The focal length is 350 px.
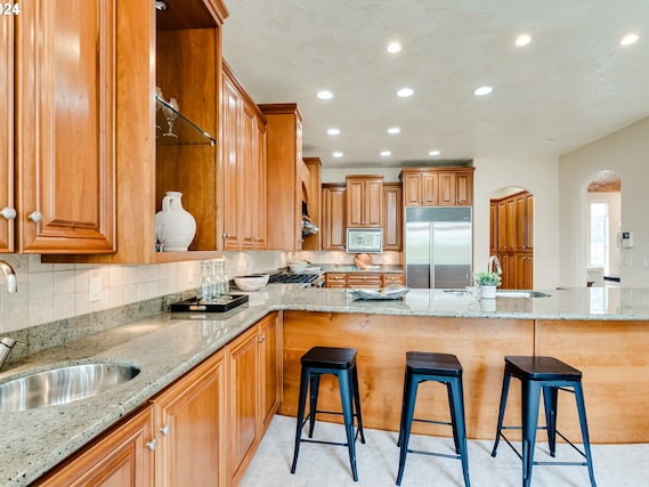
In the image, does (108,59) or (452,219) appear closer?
(108,59)

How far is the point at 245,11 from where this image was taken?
231cm

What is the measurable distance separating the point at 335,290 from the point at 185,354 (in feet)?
5.94

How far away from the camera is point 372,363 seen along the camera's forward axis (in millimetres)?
2465

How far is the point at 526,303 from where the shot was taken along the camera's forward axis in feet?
7.63

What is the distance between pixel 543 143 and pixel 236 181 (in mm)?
4777

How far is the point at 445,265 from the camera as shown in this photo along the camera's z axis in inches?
230

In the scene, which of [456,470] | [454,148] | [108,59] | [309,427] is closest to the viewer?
[108,59]

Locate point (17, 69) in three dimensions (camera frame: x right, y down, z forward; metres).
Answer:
(-0.84, -0.48, 0.98)

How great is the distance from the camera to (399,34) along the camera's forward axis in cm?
252

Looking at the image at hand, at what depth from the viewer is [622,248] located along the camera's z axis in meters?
4.46

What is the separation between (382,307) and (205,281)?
1228mm

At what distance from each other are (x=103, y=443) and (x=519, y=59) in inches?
139

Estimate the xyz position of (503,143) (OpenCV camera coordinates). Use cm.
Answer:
(269, -150, 517)

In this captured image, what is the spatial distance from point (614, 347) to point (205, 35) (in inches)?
124

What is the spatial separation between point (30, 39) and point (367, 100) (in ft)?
10.2

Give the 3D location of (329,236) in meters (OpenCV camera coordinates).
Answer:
(0.09, -0.13, 6.50)

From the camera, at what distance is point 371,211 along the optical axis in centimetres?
634

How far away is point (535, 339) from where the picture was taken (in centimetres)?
224

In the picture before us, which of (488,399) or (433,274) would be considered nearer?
(488,399)

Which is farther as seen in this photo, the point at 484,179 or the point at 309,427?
the point at 484,179

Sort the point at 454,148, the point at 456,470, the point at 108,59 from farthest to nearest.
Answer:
the point at 454,148 → the point at 456,470 → the point at 108,59

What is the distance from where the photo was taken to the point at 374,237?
6326mm
